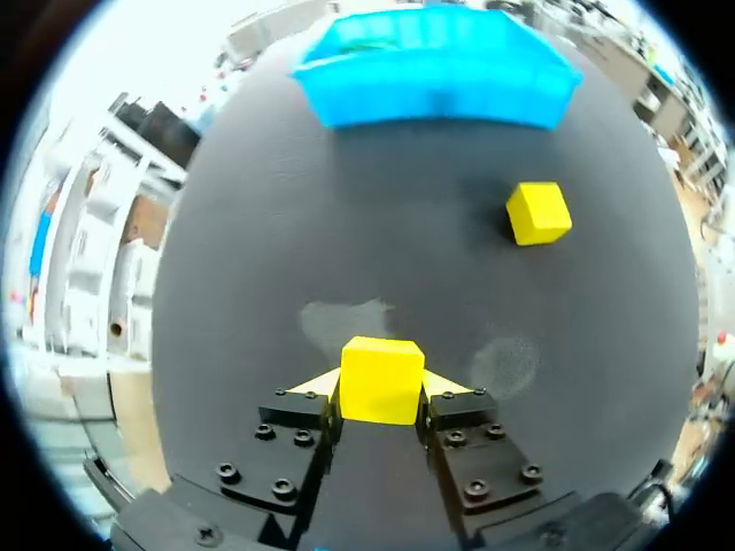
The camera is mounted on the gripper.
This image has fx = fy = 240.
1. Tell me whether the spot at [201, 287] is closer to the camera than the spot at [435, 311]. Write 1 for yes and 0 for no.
0
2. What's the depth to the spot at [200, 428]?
15.1 centimetres.
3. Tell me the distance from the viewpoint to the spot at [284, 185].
18.4 centimetres.
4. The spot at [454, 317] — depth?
14.1 centimetres.
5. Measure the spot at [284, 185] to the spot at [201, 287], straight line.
12.0 centimetres.
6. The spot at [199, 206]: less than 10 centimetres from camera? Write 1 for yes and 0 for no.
0
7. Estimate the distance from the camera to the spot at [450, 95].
14.3 centimetres.
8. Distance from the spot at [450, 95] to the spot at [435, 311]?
16.5 centimetres.
